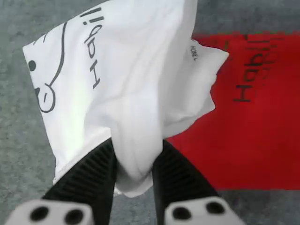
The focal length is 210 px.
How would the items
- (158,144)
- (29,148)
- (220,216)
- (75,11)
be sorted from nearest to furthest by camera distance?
(220,216)
(158,144)
(75,11)
(29,148)

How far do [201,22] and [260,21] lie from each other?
0.184ft

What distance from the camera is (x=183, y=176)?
0.094 m

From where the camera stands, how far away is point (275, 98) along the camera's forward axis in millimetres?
201

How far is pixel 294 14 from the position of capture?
0.205 meters

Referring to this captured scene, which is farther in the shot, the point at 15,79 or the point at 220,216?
the point at 15,79

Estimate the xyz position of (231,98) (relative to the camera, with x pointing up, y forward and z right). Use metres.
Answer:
(0.011, 0.203, 0.080)

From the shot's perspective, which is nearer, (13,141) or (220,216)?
(220,216)

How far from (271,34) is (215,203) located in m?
0.174

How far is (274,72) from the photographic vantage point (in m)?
0.195

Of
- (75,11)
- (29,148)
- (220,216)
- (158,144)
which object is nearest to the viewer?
(220,216)

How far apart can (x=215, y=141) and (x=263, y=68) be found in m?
0.080

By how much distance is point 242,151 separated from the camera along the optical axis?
0.209 meters

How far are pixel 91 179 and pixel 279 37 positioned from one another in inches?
7.63

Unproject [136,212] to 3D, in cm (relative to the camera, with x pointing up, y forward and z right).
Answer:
(-11.7, 24.3, -1.2)

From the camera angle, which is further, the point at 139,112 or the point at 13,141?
the point at 13,141

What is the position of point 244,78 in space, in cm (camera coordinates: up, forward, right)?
(2.9, 19.8, 9.0)

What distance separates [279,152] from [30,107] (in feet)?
0.833

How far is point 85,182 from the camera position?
0.090 m

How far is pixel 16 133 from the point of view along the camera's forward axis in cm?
22.6

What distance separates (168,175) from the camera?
0.314ft

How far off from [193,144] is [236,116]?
0.048 m

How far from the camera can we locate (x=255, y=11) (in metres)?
0.204
